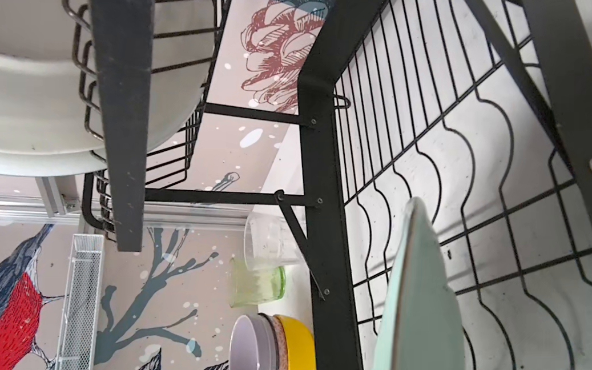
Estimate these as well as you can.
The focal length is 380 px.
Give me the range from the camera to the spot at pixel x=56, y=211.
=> Roughly 85.9 centimeters.
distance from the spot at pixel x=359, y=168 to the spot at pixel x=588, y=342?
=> 26.3 centimeters
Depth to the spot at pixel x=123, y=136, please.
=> Around 18.7 centimeters.
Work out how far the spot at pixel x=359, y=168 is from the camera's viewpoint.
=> It's roughly 41.7 centimeters from the lens.
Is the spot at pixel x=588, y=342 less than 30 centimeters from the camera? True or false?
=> True
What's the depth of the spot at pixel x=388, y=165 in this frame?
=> The depth is 36.3 centimeters.
